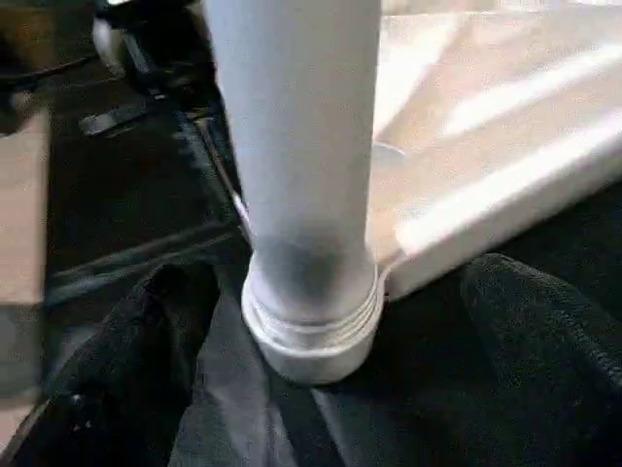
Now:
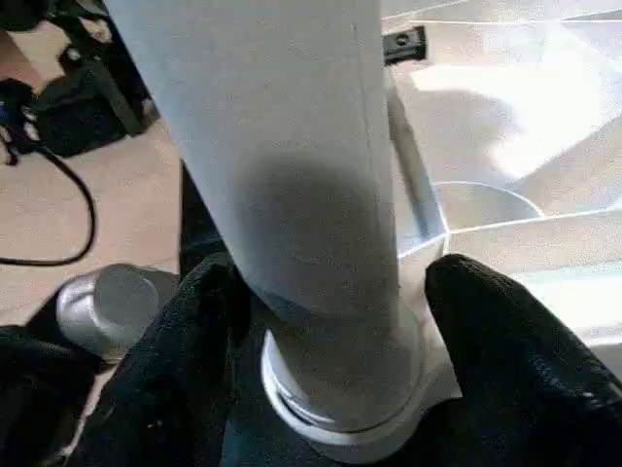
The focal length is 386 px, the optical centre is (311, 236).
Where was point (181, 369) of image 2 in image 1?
on the gripper
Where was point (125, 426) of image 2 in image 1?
on the gripper
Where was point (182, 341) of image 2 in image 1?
on the gripper
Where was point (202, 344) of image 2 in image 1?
on the gripper
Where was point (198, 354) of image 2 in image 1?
on the gripper
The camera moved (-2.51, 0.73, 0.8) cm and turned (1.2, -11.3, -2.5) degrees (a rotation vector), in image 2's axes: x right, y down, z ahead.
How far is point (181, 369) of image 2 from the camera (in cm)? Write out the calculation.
Match in image 1: it moves with the camera, so can't triangulate
Estimated depth ≈ 6.6 cm
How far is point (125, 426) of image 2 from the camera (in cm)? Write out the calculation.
Match in image 1: it moves with the camera, so can't triangulate
Estimated depth ≈ 5.7 cm
